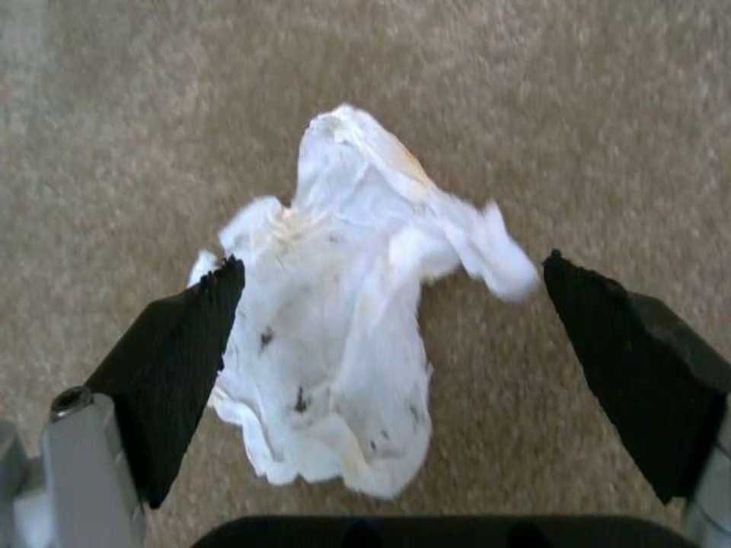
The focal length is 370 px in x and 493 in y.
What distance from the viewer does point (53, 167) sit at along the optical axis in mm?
173

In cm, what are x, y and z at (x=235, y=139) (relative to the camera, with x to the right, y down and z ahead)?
(-5.6, -4.4, 16.0)

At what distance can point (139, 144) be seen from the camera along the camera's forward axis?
0.17 metres

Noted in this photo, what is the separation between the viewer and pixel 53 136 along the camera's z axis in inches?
7.01

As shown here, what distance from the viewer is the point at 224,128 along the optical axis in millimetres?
162

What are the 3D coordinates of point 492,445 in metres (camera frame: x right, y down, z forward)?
(0.041, 0.042, 0.119)

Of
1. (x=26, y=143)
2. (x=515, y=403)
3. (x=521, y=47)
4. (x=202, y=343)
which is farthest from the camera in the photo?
(x=26, y=143)

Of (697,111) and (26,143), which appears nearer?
(697,111)

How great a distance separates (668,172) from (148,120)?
21.3 cm

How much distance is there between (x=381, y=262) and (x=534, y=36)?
9.6cm

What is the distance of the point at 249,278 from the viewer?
0.435 feet

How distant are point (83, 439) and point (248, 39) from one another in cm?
15.0

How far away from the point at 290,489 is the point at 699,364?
11.9cm

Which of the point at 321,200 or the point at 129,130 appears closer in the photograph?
the point at 321,200

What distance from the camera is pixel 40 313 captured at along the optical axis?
0.519ft

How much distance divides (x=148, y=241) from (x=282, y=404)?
84mm

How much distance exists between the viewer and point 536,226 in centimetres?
13.1

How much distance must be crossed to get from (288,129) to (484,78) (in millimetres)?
82

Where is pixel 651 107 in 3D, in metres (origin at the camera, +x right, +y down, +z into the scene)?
(0.105, -0.046, 0.134)

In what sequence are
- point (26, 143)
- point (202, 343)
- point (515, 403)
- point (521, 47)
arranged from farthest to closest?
point (26, 143) → point (521, 47) → point (515, 403) → point (202, 343)

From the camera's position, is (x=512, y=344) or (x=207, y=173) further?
(x=207, y=173)

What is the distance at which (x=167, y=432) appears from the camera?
0.268 feet

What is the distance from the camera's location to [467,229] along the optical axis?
4.83 inches
